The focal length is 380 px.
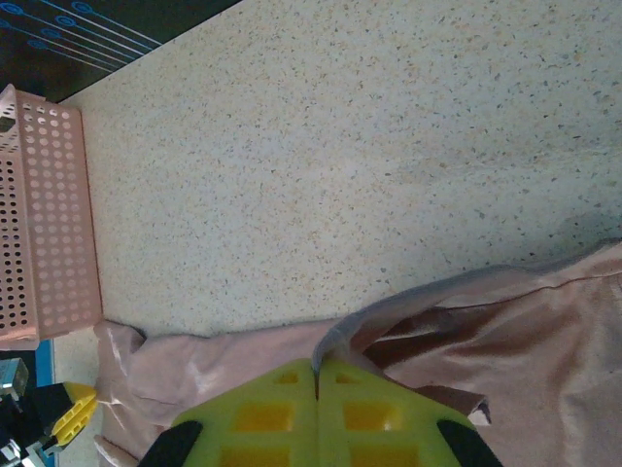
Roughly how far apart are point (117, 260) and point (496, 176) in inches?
18.16

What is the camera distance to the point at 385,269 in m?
0.279

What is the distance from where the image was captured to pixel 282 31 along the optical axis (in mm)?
328

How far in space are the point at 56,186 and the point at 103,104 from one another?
0.125 metres

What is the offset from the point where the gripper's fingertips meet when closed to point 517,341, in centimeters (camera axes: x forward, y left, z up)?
(12.7, -11.8, -2.6)

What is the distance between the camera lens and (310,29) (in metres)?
0.311

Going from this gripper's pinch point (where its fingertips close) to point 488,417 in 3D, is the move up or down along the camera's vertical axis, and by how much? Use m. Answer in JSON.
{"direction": "down", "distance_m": 0.075}

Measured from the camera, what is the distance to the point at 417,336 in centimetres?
24.0

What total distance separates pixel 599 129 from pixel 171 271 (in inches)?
15.75

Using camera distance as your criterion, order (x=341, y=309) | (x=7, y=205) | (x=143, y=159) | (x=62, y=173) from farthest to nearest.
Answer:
(x=7, y=205) → (x=62, y=173) → (x=143, y=159) → (x=341, y=309)

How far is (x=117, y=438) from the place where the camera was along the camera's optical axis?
1.671ft

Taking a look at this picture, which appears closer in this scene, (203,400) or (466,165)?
(466,165)

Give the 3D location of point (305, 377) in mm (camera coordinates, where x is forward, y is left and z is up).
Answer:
(79, 1, -29)

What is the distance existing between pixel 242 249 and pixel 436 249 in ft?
0.605

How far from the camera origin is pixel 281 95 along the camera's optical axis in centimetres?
33.1

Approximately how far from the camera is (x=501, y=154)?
0.232 meters

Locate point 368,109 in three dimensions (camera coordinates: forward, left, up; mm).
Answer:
(283, -42, 95)

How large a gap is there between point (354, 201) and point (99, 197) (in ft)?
1.311

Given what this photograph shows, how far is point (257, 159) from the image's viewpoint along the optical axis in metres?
0.350

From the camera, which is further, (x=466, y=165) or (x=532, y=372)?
(x=466, y=165)

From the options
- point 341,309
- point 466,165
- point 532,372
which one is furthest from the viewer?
point 341,309

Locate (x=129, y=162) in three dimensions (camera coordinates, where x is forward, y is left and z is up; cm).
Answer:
(47.5, 23.0, 9.3)

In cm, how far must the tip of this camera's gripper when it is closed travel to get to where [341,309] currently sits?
21.1

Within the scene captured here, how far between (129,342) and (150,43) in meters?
0.363

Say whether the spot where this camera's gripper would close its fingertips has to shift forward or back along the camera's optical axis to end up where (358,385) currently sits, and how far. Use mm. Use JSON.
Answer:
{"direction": "back", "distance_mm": 18}

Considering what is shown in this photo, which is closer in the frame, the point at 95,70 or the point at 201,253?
the point at 201,253

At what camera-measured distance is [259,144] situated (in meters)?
0.348
